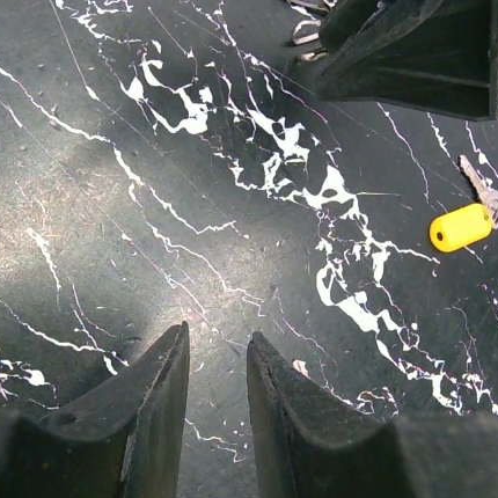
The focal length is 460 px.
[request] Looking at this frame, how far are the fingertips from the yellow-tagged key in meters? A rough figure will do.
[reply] The yellow-tagged key is 0.20 metres away.
